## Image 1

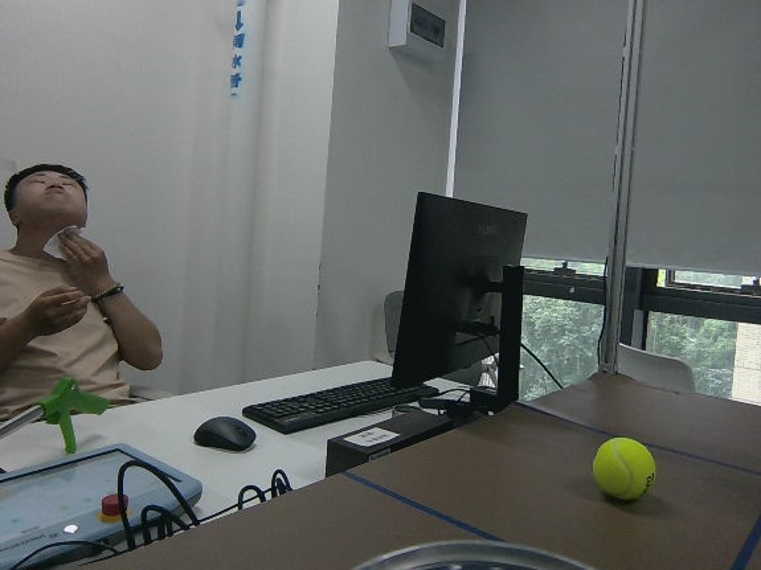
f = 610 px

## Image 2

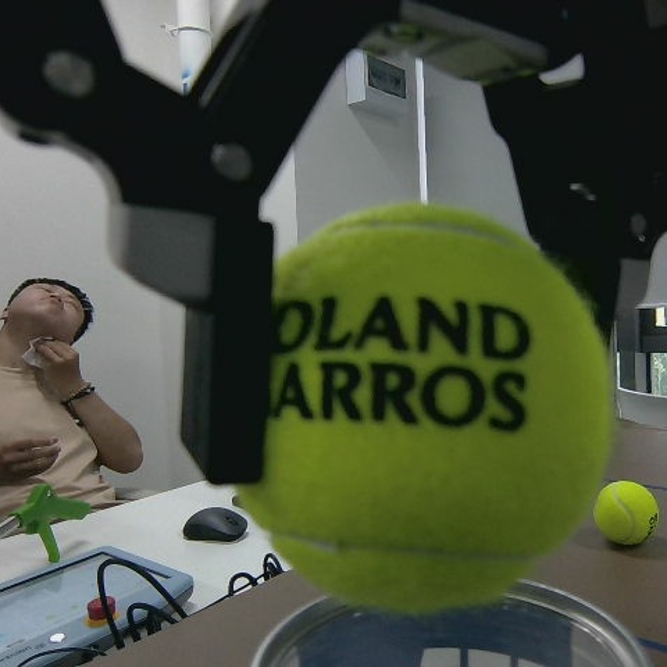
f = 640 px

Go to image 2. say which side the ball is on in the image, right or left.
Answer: right
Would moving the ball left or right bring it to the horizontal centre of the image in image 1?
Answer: left
